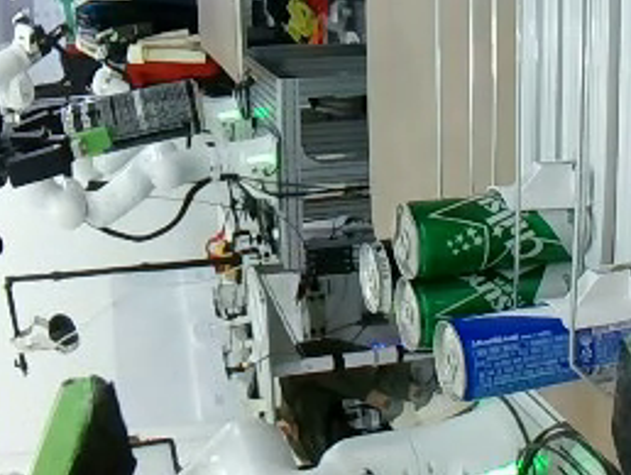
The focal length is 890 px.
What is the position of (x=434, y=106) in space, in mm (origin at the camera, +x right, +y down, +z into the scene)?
(123, -136, 913)

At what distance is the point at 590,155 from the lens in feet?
1.960

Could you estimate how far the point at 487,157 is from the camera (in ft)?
2.599

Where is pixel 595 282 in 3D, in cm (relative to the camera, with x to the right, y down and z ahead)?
(17.3, 3.0, 53.6)

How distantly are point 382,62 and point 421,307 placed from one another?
559mm

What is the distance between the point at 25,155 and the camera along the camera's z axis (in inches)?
32.80

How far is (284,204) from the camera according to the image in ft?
9.106

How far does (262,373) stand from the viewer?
9.721 ft

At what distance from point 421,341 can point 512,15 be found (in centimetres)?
29.3

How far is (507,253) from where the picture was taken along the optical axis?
58.7 cm

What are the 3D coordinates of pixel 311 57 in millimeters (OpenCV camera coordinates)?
(-17, -609, 2988)

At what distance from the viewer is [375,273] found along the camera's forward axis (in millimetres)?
666

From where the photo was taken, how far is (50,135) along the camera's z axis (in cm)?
84.0

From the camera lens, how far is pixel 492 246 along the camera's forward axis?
583 millimetres
